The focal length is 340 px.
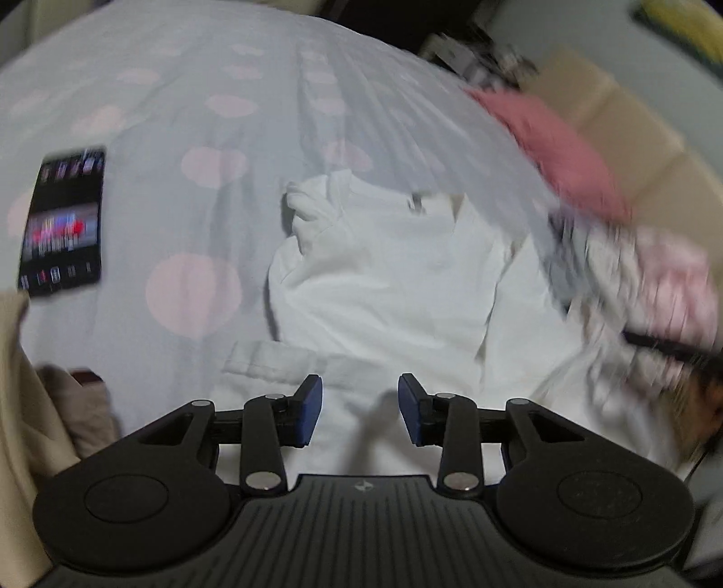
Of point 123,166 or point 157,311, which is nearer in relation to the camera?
point 157,311

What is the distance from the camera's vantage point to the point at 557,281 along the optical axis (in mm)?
445

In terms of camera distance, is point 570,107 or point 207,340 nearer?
point 207,340

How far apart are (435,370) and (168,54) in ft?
2.02

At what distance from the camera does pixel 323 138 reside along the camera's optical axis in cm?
38.2

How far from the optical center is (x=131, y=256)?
0.639 feet

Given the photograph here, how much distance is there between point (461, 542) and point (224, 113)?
0.43 m

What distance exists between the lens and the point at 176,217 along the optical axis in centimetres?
22.9

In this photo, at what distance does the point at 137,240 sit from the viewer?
0.665 feet

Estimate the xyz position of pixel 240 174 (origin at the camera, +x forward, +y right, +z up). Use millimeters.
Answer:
(284, -115, 120)

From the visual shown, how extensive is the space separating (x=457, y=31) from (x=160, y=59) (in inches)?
79.46

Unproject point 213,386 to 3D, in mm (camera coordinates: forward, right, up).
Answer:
(179, -88, -48)

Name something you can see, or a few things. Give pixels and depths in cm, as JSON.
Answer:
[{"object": "white garment", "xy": [388, 289], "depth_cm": 26.1}, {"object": "bed", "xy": [180, 113], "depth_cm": 30.0}]

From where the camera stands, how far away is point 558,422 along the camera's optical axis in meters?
0.08

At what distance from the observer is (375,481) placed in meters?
0.06

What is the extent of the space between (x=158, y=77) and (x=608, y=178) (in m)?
1.22

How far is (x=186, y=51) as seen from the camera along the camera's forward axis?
40.0 centimetres

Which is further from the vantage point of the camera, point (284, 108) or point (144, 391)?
point (284, 108)
